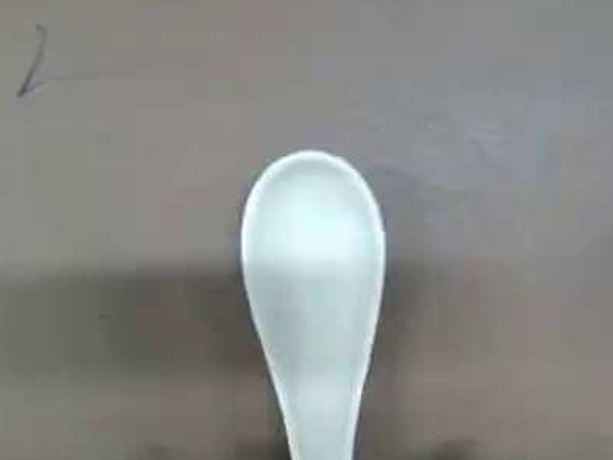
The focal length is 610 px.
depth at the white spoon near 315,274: 15.6 cm
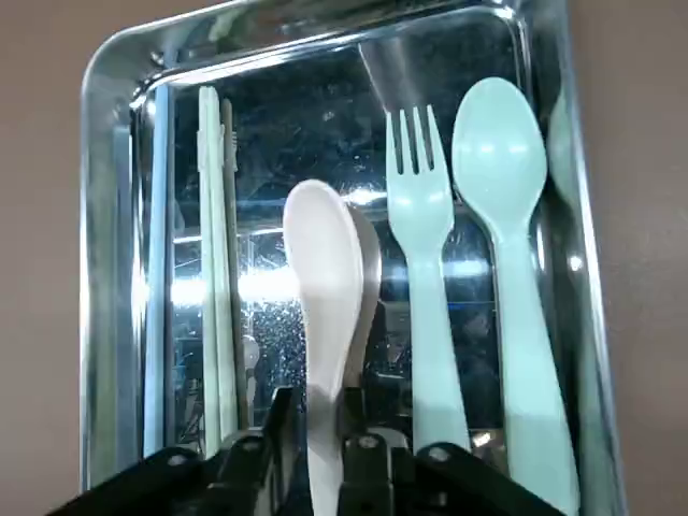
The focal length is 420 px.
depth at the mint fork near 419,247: 16.1 cm
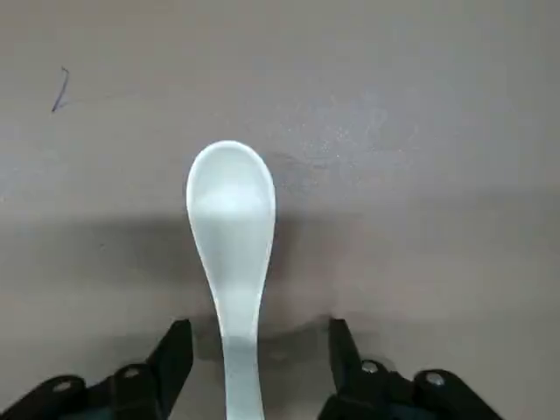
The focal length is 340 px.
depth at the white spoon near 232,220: 14.3 cm
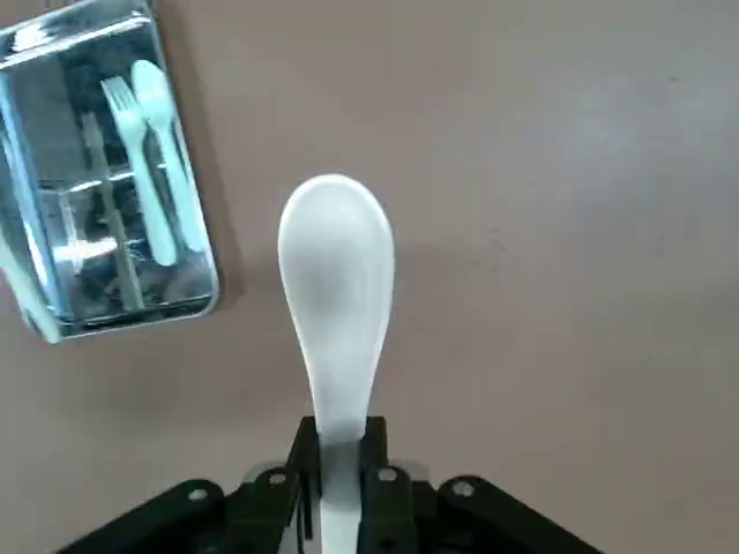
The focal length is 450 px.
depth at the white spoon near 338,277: 14.6 cm
